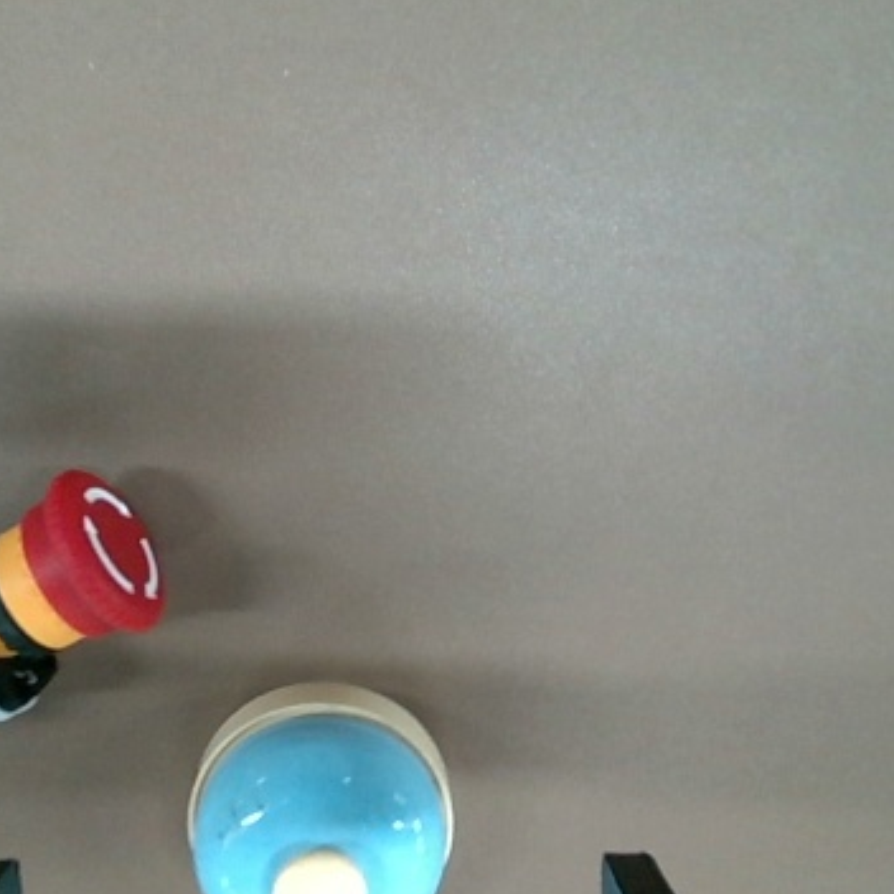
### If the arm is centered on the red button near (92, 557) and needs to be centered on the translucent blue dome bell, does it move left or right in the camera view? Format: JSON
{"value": "right"}

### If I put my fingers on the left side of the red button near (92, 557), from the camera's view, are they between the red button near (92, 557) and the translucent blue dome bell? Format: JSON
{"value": "no"}

